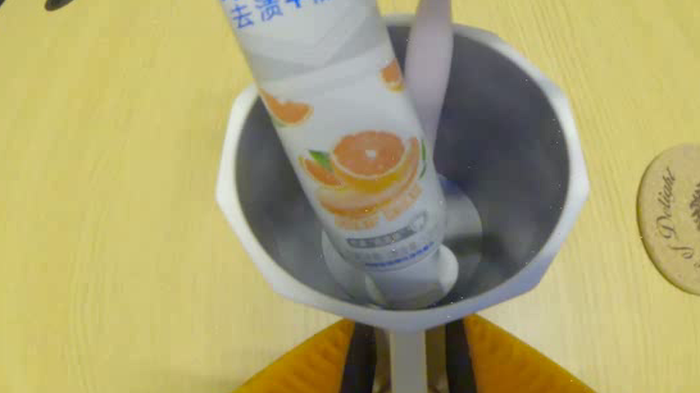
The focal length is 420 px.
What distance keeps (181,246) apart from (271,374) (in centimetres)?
10.7

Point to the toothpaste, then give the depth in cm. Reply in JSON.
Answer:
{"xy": [307, 14], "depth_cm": 6.3}

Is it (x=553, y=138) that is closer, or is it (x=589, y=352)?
(x=553, y=138)

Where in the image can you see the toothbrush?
(437, 1)

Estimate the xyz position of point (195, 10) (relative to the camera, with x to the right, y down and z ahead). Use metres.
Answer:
(-0.114, -0.143, 0.248)

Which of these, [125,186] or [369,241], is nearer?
[369,241]

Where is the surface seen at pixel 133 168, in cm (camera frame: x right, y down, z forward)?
(-12.3, -1.4, 21.0)

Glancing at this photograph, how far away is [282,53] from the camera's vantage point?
6.9 centimetres

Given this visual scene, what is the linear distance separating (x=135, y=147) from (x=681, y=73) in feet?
1.122

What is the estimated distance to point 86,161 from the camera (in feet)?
0.709

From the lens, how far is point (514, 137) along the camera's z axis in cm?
11.7

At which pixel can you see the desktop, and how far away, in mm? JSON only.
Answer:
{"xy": [63, 206], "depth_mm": 209}

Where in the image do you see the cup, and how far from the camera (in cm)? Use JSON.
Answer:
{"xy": [519, 164], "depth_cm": 11.9}

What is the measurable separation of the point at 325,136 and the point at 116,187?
0.595ft

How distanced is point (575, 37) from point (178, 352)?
29.7cm

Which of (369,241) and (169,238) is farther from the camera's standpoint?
(169,238)

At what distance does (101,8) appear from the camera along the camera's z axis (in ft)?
0.884

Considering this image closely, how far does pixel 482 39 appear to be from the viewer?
9.7 cm

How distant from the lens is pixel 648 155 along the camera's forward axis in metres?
0.177

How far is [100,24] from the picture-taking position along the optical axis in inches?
10.28

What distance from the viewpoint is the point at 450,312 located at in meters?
0.084
